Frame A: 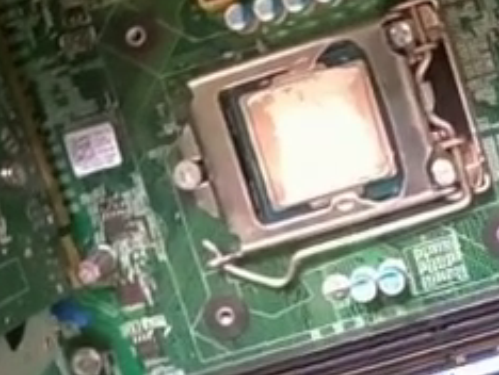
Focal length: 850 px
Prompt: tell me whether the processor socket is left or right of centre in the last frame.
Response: right

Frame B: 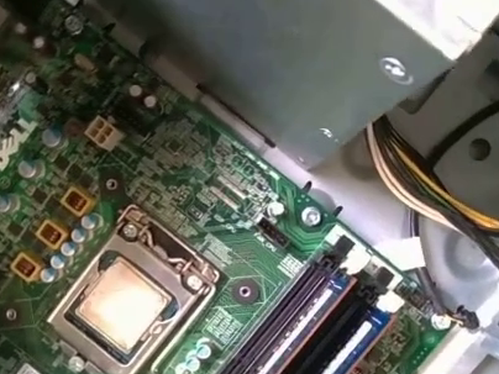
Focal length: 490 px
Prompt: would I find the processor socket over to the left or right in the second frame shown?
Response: left

